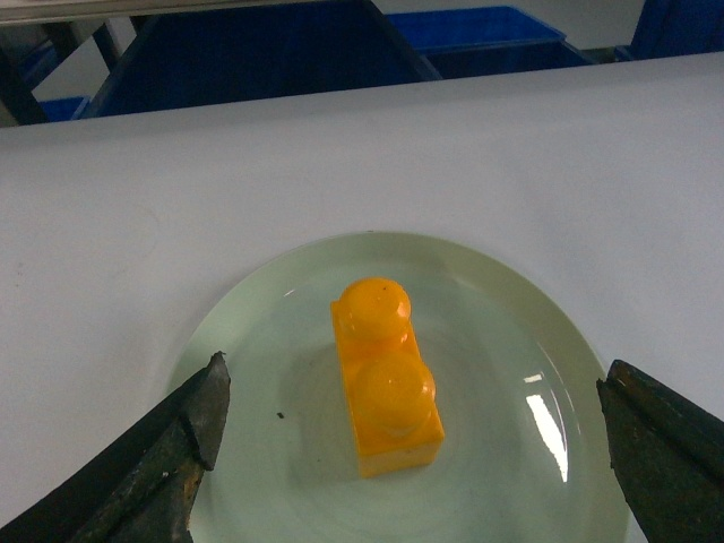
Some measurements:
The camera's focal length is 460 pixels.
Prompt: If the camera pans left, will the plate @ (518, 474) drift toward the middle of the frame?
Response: No.

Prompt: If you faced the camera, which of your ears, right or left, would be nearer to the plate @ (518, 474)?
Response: Left.

